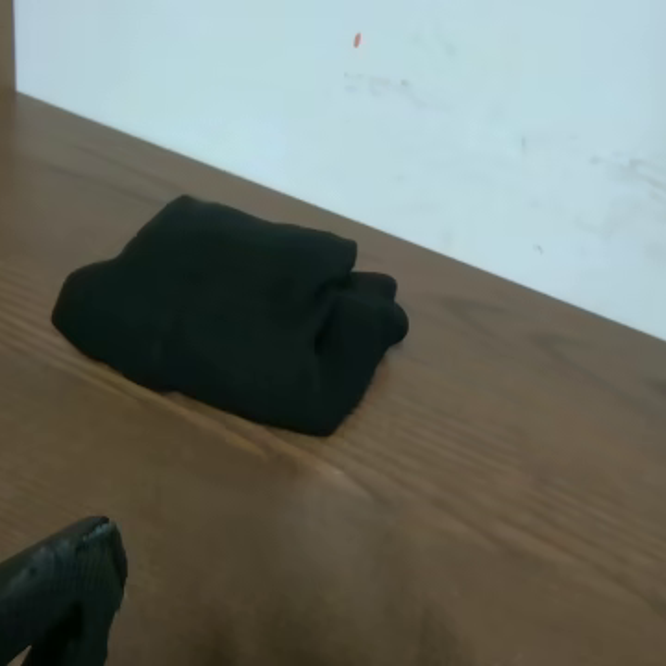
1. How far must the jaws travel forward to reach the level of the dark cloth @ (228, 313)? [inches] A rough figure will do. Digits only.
10
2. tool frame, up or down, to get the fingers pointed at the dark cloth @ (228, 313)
down
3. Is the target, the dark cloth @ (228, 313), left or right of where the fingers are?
left
